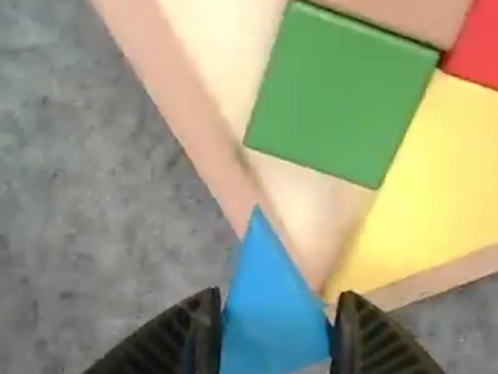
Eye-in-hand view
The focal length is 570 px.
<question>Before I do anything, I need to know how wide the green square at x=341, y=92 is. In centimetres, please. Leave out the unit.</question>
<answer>3</answer>
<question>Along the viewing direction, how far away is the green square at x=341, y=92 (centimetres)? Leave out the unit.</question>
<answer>13</answer>
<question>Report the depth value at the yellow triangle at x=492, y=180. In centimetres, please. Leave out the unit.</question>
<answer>14</answer>
